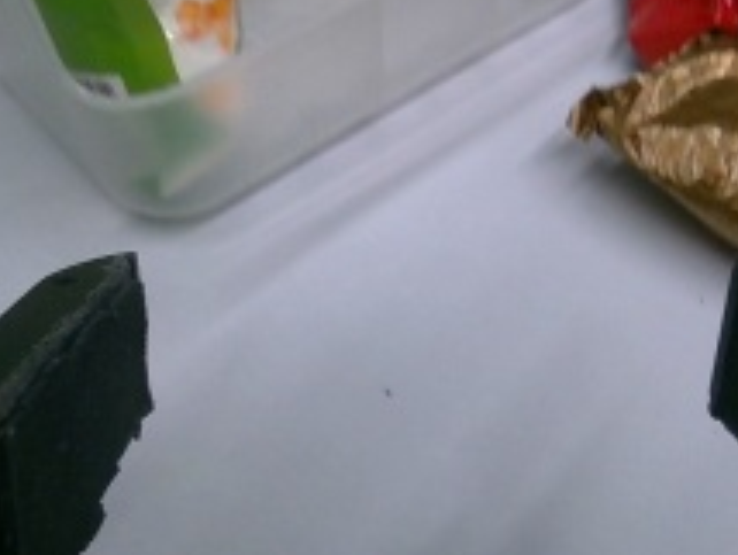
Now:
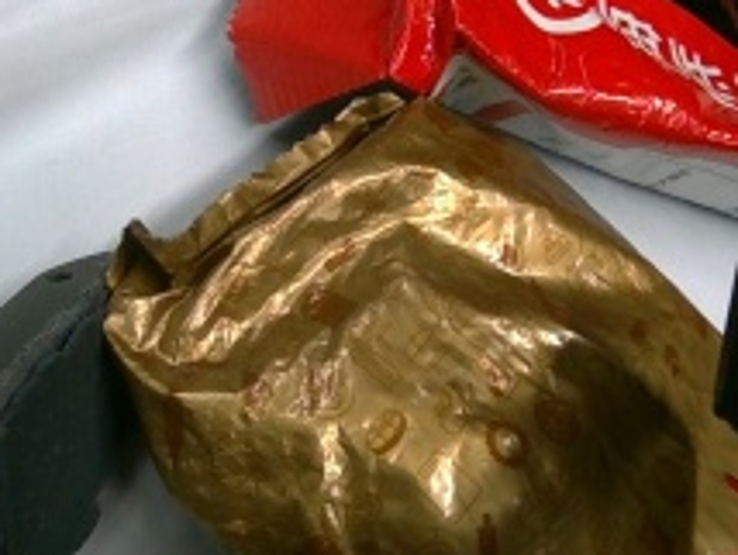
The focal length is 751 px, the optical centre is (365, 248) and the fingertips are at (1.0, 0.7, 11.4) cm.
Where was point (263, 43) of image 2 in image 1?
[644, 38]
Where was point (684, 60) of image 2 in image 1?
out of view
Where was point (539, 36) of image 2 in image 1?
out of view
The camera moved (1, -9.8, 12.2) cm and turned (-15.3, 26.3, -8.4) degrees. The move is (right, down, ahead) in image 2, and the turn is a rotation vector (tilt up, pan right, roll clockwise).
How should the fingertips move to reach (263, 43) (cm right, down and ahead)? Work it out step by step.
Match in image 1: (644, 38)
Lens distortion: small
With the camera's turn undone = (644, 38) rotated by (15.3, -26.3, 8.4) degrees = (340, -158)
Shift in y = -158 - 43 = -201 px
Pixels from centre = -158 - 248 = -406 px
Depth = (focal length × move down - pixels from centre × move ahead) / shift = (751 × (-9.8) - (-406) × 12.2) / (-201) = (-7359.8 - (-4953.2)) / (-201) = -2406.6 / (-201) = 12.0 cm
Right of the camera = (x - centre x) × depth / focal length = (263 - 365) × 12.0 / 751 = -1.6 cm
Down from the camera = (y - centre y) × depth / focal length = (43 - 248) × 12.0 / 751 = -3.3 cm
Offset = (right, down, depth) - fingertips = (-1.6, -3.3, 12.0) - (1.0, 0.7, 11.4) = (-2.6, -4.0, 0.6) cm
If I closed now, would that point be between the fingertips? no
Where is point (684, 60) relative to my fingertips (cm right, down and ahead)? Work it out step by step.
Match in image 1: out of view, so can't triangulate
Depth ≈ 15.7 cm
Right of the camera = (x - centre x) × depth / focal length = (684 - 365) × 15.7 / 751 = 6.7 cm
Down from the camera = (y - centre y) × depth / focal length = (60 - 248) × 15.7 / 751 = -3.9 cm
Offset = (right, down, depth) - fingertips = (6.7, -3.9, 15.7) - (1.0, 0.7, 11.4) = (5.7, -4.6, 4.3) cm
If I closed now, would that point be between the fingertips? no
